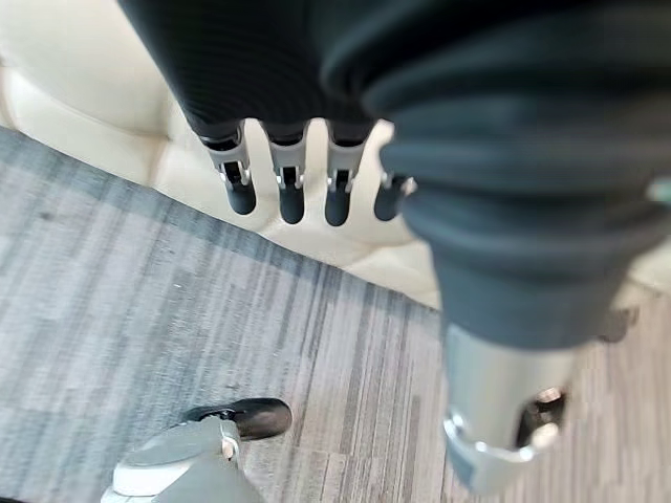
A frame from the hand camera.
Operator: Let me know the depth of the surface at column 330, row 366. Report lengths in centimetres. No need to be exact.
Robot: 67 cm
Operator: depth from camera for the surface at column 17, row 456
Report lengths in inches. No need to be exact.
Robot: 16 in
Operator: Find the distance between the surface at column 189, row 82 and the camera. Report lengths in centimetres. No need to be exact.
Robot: 7 cm
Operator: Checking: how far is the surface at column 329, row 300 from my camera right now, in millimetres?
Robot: 690 mm
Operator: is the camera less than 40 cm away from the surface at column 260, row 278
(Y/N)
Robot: N
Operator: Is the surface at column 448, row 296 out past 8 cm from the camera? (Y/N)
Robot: N
